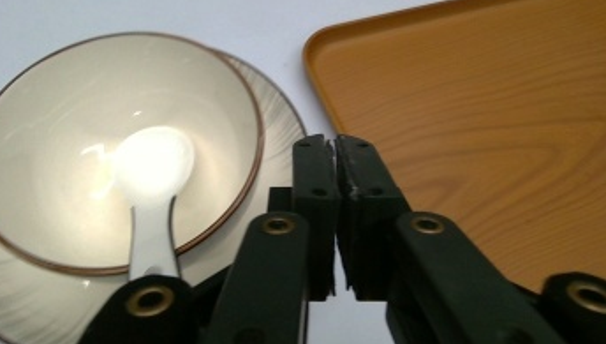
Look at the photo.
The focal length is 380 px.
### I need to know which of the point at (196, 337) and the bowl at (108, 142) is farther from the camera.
the bowl at (108, 142)

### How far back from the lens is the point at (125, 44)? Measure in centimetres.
17.9 cm

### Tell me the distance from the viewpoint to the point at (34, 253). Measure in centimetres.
13.8 cm

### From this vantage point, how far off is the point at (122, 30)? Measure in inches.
10.8 in

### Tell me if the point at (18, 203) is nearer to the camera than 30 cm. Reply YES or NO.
YES

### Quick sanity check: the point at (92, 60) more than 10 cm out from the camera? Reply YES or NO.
YES

